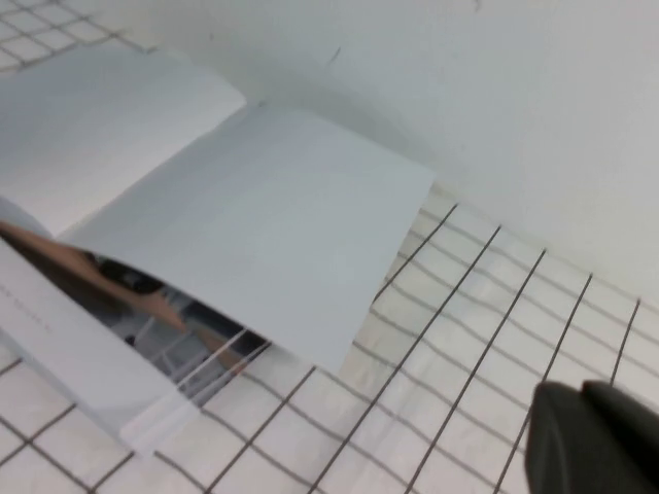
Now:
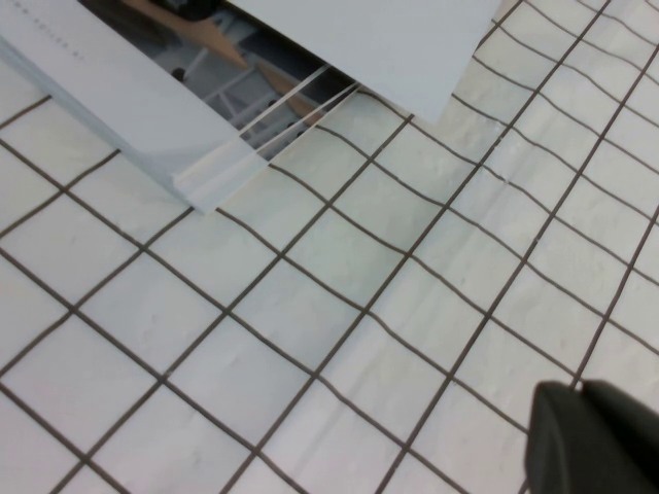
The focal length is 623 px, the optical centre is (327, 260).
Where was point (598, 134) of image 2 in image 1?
[469, 372]
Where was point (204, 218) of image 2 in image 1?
[143, 461]
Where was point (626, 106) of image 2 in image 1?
[492, 346]
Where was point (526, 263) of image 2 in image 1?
[411, 490]
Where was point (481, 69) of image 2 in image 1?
[376, 319]
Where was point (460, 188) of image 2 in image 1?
[358, 424]
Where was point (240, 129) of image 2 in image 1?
[178, 382]
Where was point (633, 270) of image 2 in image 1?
[500, 491]
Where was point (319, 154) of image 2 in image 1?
[242, 399]
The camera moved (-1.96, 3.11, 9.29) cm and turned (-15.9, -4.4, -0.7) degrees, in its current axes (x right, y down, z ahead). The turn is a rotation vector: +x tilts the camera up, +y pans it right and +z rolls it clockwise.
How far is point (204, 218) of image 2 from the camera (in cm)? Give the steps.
Match in image 1: (143, 461)
Lens distortion: small
With the camera's turn undone = (143, 461) rotated by (15.9, 4.4, 0.7) degrees = (200, 278)
Parallax in y = 278 − 218 = 60 px
Pixels from centre = 278 − 260 = 18 px
Depth = (focal length × move down − pixels from centre × move ahead) ÷ parallax = (623 × 3.11 − 18 × 9.29) ÷ 60 = (1937.53 − 167.22) ÷ 60 = 1770.31 ÷ 60 = 29.5 cm
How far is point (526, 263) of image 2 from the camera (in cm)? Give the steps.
Match in image 1: (411, 490)
Lens distortion: small
With the camera's turn undone = (411, 490) rotated by (15.9, 4.4, 0.7) degrees = (452, 310)
Parallax in x = 452 − 526 = -74 px
Pixels from centre = 452 − 327 = 125 px
Depth = (focal length × move right − pixels from centre × move ahead) ÷ parallax = (623 × (-1.96) − 125 × 9.29) ÷ (-74) = (-1221.08 − 1161.25) ÷ (-74) = -2382.33 ÷ (-74) = 32.2 cm
